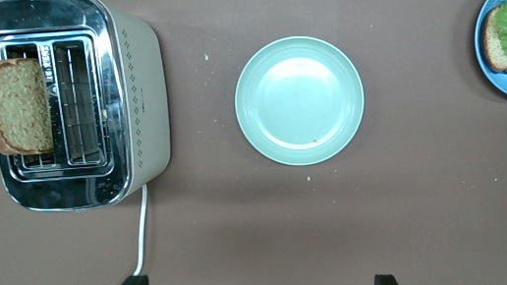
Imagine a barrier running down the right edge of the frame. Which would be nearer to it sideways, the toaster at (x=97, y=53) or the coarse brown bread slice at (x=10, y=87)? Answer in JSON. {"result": "the toaster"}
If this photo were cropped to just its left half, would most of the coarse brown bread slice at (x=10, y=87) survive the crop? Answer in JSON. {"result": "yes"}
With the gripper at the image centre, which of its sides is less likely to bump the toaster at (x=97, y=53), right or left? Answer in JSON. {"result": "right"}
